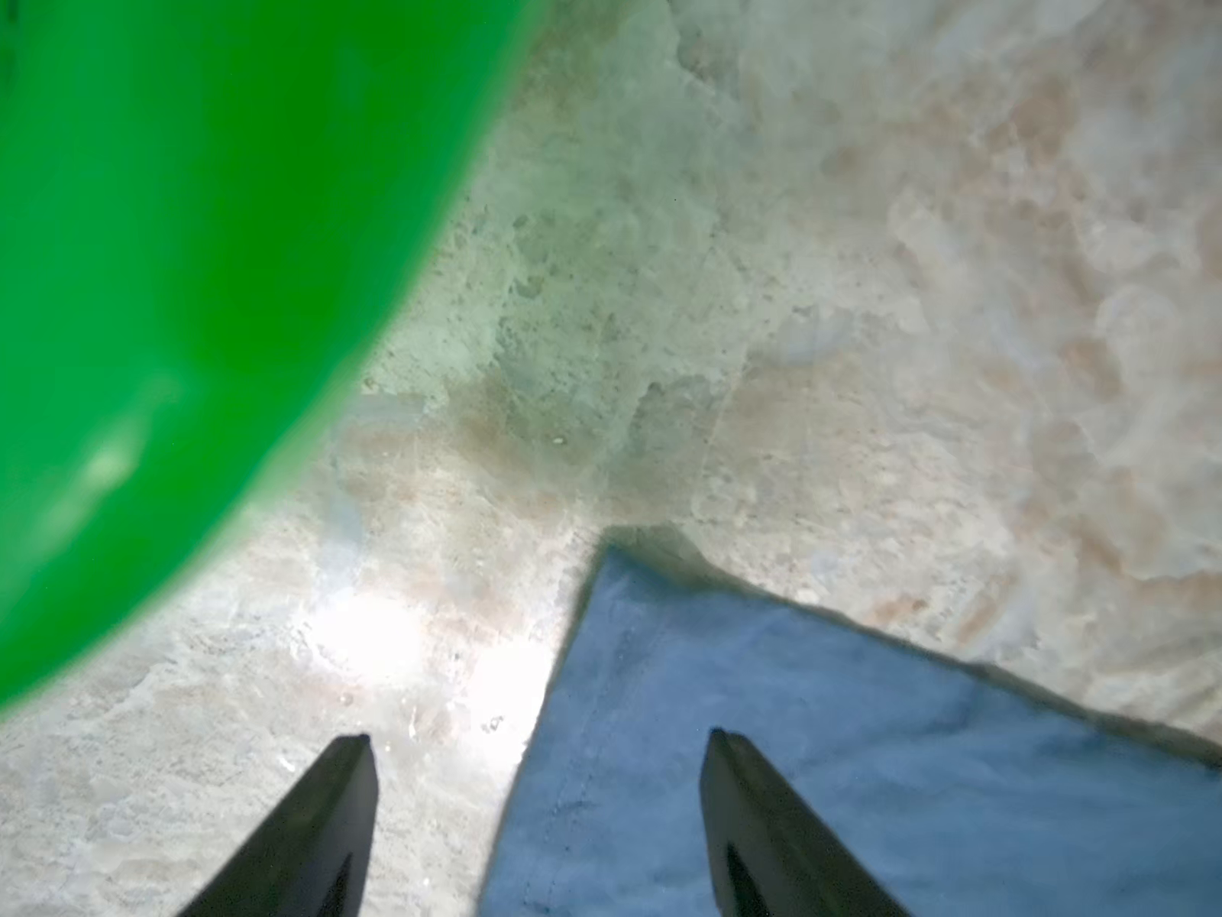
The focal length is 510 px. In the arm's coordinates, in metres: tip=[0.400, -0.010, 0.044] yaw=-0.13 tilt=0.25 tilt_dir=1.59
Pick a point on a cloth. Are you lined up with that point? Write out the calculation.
Cloth: at (999, 810)
Spot straight below the gripper: (540, 645)
Gap right in the picture ~ 0.124 m
Gap up in the picture ~ -0.046 m
Picture right, in the arm's axes = (cos(yaw), sin(yaw)) = (cos(-0.13), sin(-0.13)) = (0.992, -0.130)
Picture up, in the arm's axes = (-sin(yaw), cos(yaw)) = (0.130, 0.992)
Move = gap right * picture right + gap up * picture up = 0.124 * (0.992, -0.130) + (-0.046) * (0.130, 0.992) = (0.117, -0.062) m
New position = tip + move = (0.400, -0.010) + (0.117, -0.062) = (0.517, -0.072) m
Distance to move = sqrt(0.117**2 + (-0.062)**2) = 0.132 m
Lined up (within 0.02 m)? 0.132 >= 0.02, so no
